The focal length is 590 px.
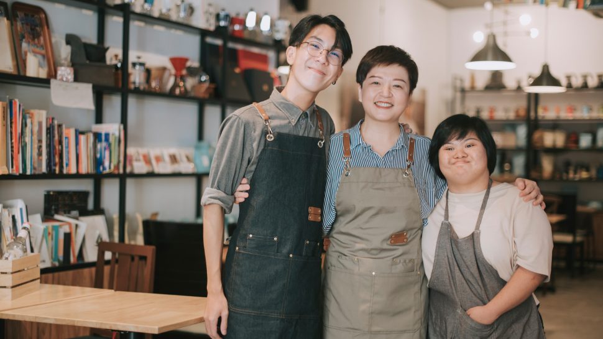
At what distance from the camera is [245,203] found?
6.59ft

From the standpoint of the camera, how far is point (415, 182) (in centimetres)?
218

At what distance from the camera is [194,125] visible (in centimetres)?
502

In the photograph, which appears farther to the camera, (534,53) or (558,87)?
(534,53)

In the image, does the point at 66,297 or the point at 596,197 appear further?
the point at 596,197

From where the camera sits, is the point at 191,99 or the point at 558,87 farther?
the point at 558,87

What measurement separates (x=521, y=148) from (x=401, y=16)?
9.05ft

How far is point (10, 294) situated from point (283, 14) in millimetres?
5271

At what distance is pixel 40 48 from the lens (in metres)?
3.60

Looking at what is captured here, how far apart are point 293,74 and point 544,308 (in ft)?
16.7

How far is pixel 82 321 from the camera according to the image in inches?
83.3

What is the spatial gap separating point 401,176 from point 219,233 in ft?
2.25

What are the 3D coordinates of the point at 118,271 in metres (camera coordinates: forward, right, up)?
(3.09, -0.96, -0.53)

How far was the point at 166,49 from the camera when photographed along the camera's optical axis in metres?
4.73

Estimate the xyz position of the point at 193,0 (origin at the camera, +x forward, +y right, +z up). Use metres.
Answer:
(4.78, -0.88, 1.36)

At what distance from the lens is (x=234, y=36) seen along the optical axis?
502 cm

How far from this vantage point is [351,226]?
2105 mm

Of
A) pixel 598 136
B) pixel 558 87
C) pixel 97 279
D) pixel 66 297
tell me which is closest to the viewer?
pixel 66 297

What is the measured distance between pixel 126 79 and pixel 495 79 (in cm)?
697

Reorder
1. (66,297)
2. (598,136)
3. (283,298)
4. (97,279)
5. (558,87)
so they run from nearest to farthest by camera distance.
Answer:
(283,298) → (66,297) → (97,279) → (558,87) → (598,136)

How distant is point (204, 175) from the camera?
16.3 ft

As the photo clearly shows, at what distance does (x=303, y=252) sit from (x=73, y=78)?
234cm

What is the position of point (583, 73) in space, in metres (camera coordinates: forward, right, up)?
(9.16, 4.38, 1.49)
